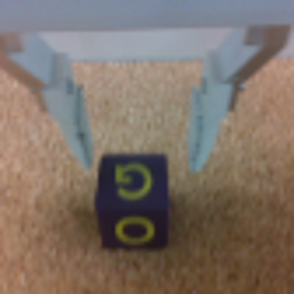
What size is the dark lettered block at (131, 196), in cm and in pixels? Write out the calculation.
True size ≈ 4.6 cm
Edge pixels: (131, 155), (131, 246)
Apparent size = 246 - 155 = 91 px
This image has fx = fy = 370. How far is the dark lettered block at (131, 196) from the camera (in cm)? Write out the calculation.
Distance from the camera = focal length · true size / apparent size = 370 · 4.6 / 91 = 18.7 cm
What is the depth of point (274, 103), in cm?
27.2
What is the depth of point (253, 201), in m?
0.21
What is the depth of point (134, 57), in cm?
30.8
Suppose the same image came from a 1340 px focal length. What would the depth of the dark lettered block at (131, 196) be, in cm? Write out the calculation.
Distance from the camera = focal length · true size / apparent size = 1340 · 4.6 / 91 = 67.7 cm
